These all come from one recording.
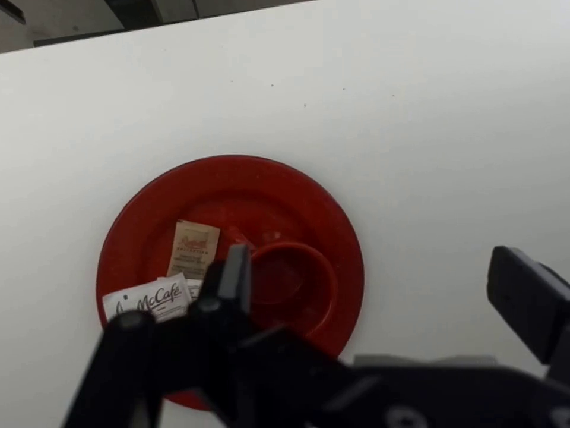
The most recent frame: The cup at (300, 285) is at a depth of 45 cm.
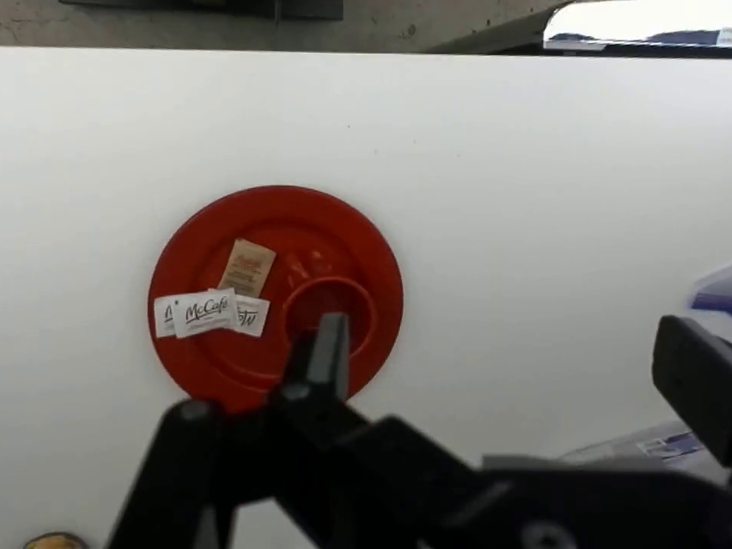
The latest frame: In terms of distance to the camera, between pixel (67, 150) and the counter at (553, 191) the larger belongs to the counter at (553, 191).
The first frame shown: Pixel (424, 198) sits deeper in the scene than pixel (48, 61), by 7 cm.
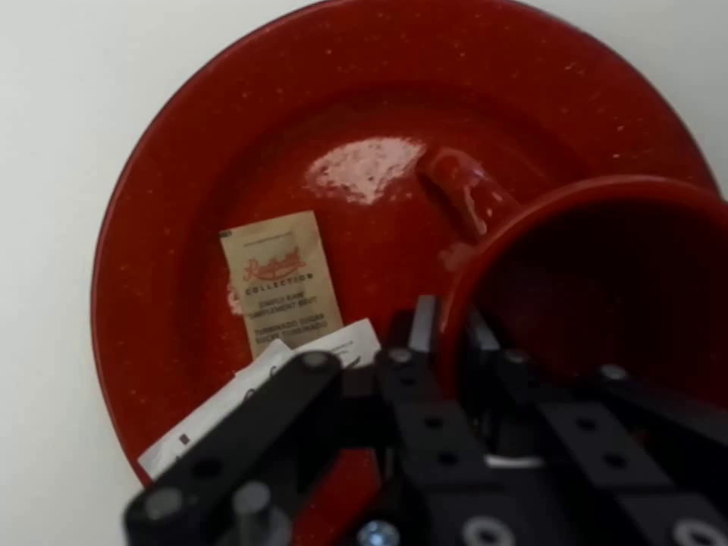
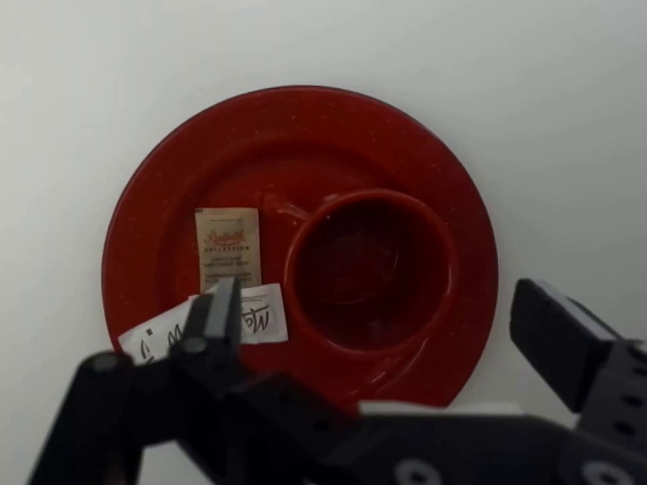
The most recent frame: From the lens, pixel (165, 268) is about 33 cm away.
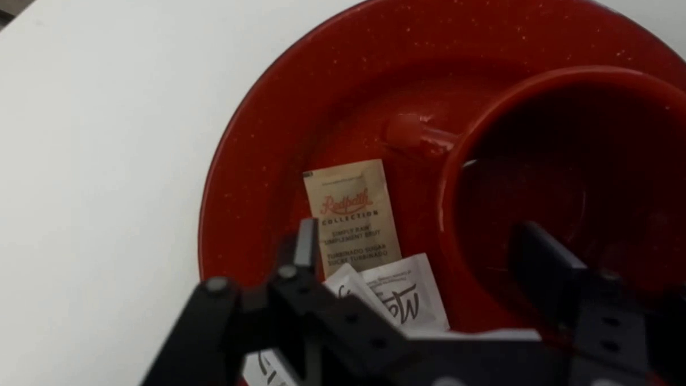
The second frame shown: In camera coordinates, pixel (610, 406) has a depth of 72 cm.
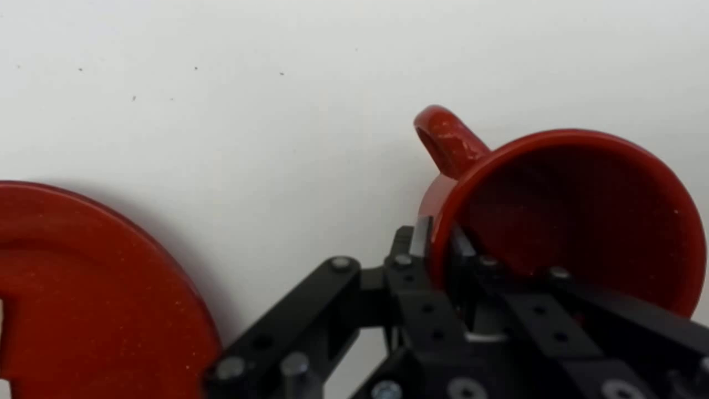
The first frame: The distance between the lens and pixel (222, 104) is 42 cm.
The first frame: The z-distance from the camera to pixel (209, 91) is 42 cm.
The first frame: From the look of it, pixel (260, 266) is 44 cm from the camera.
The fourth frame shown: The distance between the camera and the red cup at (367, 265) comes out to 35 cm.
